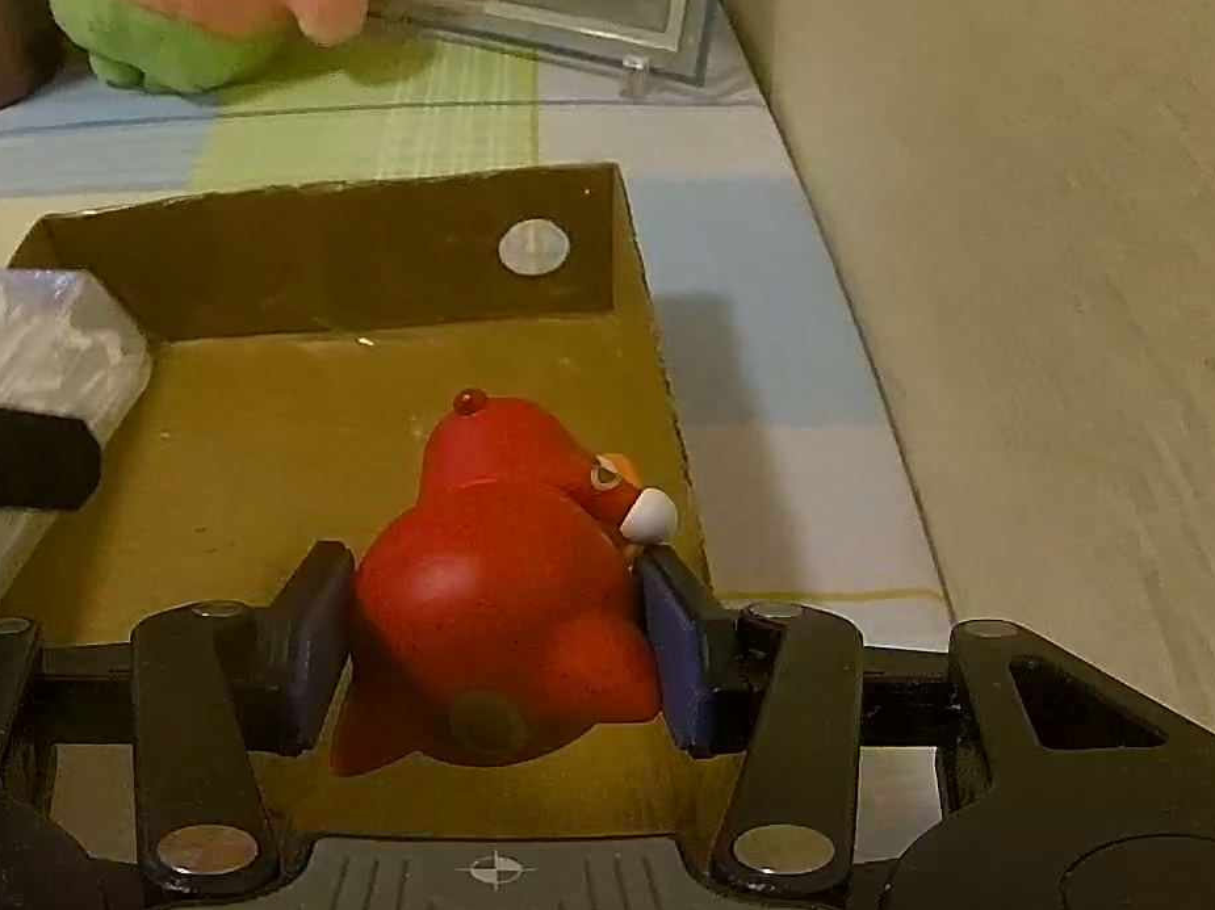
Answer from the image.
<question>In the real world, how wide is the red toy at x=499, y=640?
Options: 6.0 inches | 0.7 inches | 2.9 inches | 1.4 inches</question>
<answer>1.4 inches</answer>
